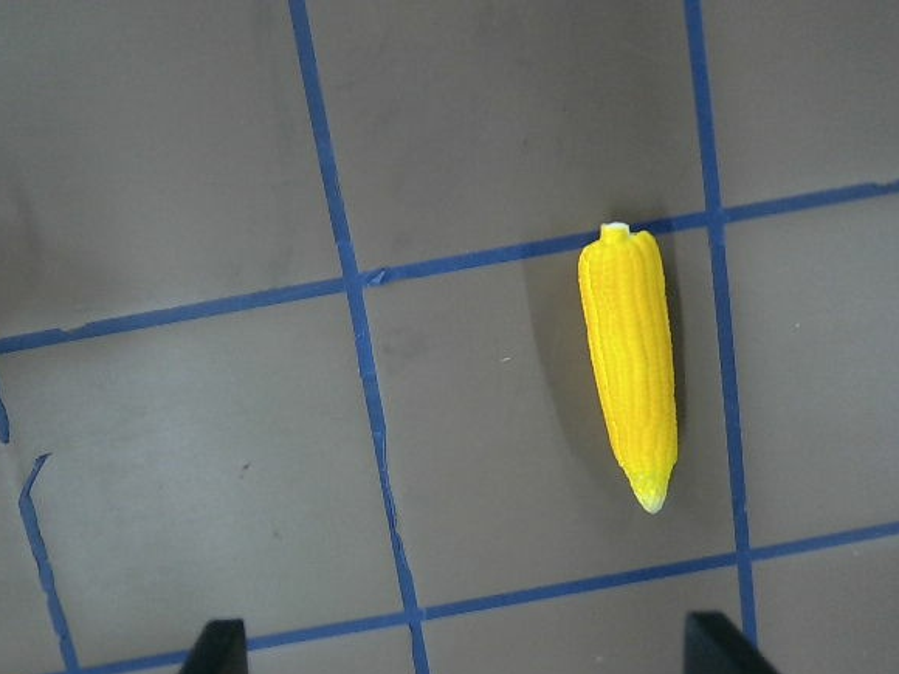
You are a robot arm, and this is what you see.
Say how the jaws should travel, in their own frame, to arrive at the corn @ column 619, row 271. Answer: The TCP reaches the corn @ column 619, row 271 after a tool-frame translation of 10.9 cm to the right, 9.0 cm up and 27.3 cm forward.
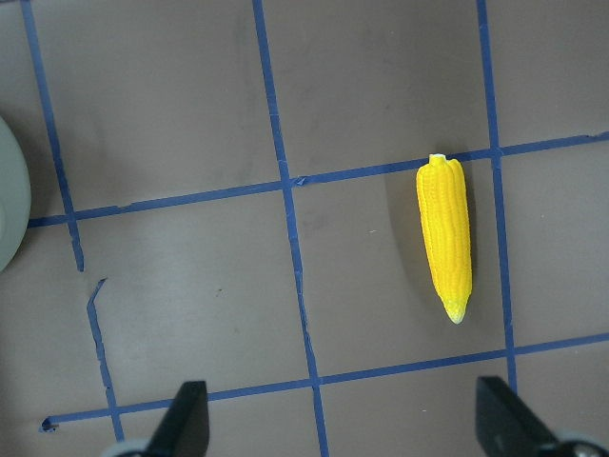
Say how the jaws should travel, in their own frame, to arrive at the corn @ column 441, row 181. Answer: The TCP reaches the corn @ column 441, row 181 after a tool-frame translation of 12.3 cm to the right, 7.7 cm up and 30.2 cm forward.
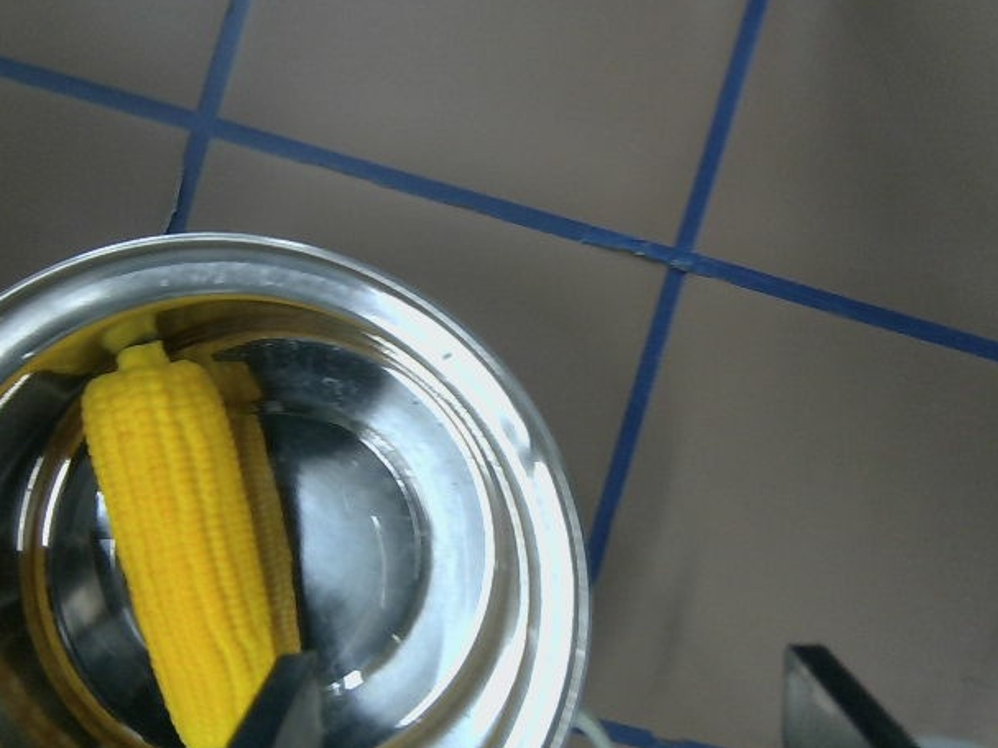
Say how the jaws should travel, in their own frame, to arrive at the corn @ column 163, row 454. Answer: The TCP reaches the corn @ column 163, row 454 after a tool-frame translation of 13.9 cm to the left, 2.0 cm up and 13.4 cm forward.
